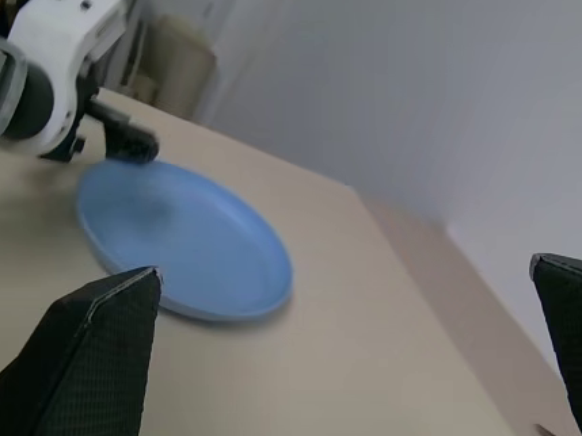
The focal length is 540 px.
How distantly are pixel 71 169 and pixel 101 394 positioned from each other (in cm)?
43.5

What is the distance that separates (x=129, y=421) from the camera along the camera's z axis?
81 millimetres

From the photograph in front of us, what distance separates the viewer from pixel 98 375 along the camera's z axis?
7.0 cm

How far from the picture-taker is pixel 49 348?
0.214ft

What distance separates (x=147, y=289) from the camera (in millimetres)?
95

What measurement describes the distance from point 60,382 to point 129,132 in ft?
1.255

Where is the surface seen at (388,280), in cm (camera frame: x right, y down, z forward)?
(11.5, 7.5, 62.7)

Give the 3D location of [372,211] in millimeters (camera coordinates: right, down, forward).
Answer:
(119, -8, 784)

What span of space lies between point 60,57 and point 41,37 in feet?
0.053

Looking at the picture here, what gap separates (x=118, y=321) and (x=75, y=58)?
0.951 feet

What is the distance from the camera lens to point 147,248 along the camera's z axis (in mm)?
424

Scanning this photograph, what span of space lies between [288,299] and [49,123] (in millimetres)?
251

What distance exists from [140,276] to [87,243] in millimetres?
326

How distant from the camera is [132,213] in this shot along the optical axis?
45.5 centimetres

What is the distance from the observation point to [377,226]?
754 mm

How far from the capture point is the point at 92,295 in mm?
77

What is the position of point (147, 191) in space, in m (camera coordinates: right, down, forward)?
(-0.132, -0.024, 0.494)

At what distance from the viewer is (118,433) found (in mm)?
76
